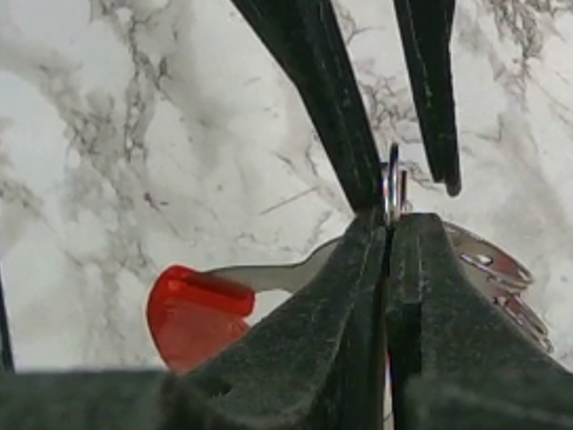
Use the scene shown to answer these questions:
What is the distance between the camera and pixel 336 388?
0.075 meters

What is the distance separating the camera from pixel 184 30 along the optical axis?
491 mm

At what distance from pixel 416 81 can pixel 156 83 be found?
1.131 feet

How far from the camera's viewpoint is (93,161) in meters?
0.449

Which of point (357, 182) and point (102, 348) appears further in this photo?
point (102, 348)

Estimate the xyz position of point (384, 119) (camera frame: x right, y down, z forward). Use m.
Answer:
(0.052, -0.051, 0.437)

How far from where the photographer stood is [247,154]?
0.437 metres

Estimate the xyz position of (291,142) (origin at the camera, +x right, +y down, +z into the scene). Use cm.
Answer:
(0.3, -3.8, 43.7)

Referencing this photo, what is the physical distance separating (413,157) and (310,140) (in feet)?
0.181

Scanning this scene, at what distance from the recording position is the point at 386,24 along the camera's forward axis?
0.472 metres

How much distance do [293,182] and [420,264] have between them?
1.025 feet

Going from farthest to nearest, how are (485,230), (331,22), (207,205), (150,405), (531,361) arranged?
(207,205) > (485,230) > (331,22) > (531,361) > (150,405)

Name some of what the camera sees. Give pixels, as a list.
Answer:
- keyring (392, 176)

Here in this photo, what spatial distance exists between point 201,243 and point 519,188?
15.7cm

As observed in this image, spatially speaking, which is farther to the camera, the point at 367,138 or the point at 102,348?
the point at 102,348

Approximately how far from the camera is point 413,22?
0.446 ft

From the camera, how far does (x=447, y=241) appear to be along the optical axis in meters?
0.125

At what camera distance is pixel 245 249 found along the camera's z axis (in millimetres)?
407
